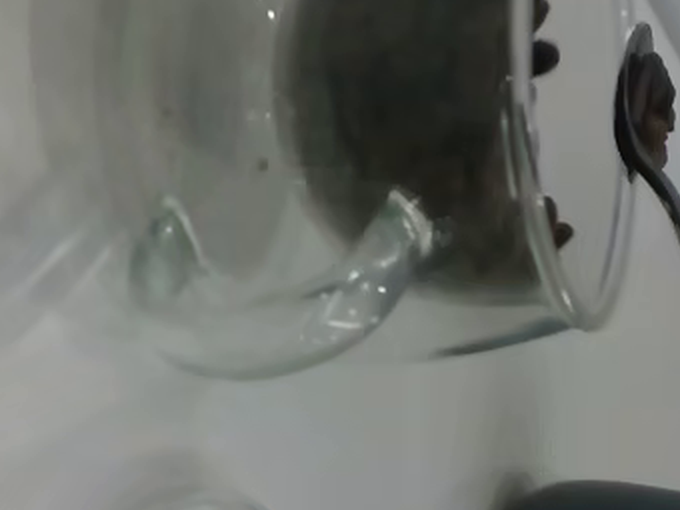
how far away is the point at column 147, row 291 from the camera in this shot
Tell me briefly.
Around 9.1 inches.

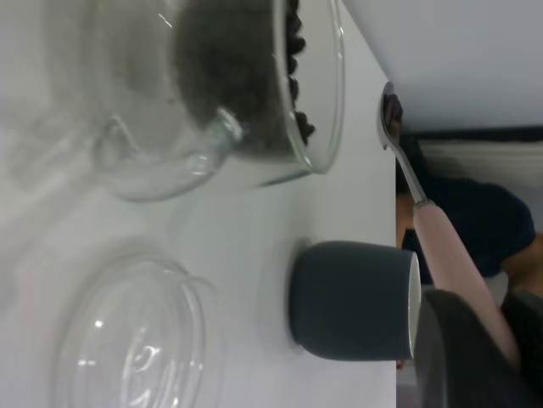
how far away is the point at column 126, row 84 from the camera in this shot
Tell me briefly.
Around 8.3 inches.

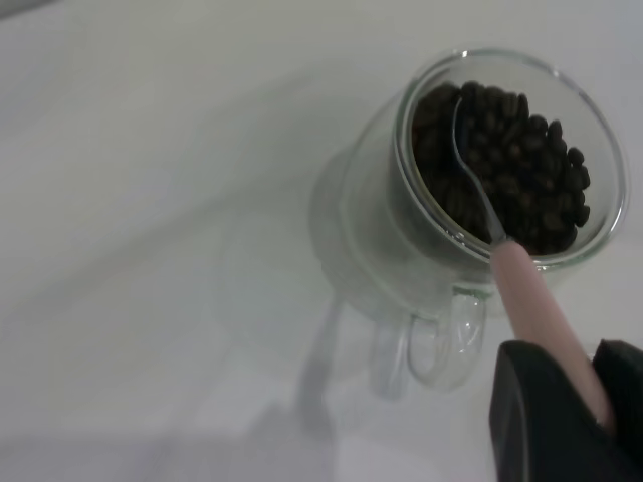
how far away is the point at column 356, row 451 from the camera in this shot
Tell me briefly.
Around 9.6 inches.

